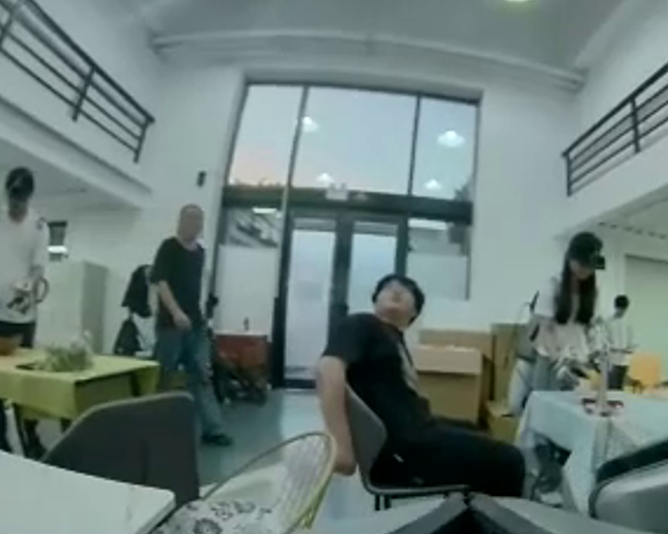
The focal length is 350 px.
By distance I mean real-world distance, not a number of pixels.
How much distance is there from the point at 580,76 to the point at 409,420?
5.51 m

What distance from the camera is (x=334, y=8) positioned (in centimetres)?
440.4

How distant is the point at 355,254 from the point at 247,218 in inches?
61.54

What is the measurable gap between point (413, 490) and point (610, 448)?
795 mm

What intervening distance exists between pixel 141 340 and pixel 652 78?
6.60m

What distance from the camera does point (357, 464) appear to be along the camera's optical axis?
3.679 feet

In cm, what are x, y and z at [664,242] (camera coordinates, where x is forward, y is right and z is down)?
(384.5, 484.1, -57.8)

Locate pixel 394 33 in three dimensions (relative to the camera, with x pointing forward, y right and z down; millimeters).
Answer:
(4642, 648, -3284)

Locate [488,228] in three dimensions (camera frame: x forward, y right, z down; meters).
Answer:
(4.411, 2.001, -0.564)

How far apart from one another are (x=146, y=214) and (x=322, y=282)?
262.5 cm

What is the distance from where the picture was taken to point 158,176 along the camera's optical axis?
511.6cm

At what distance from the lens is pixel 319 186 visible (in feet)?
16.74

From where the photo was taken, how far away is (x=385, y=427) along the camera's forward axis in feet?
3.77

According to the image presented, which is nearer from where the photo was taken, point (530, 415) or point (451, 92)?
point (530, 415)

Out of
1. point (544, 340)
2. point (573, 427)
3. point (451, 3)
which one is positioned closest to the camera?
point (573, 427)

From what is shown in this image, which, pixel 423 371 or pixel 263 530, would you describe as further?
pixel 423 371

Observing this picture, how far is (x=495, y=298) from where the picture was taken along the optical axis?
4.25 metres

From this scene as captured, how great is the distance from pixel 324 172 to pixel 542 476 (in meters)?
4.58

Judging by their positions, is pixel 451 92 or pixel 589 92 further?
pixel 451 92

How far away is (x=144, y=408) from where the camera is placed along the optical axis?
2.425ft

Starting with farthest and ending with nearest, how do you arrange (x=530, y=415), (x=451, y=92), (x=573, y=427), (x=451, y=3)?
(x=451, y=92) > (x=451, y=3) > (x=530, y=415) > (x=573, y=427)

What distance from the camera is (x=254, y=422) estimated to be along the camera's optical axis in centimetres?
327.7

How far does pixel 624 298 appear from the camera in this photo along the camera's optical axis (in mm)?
3174
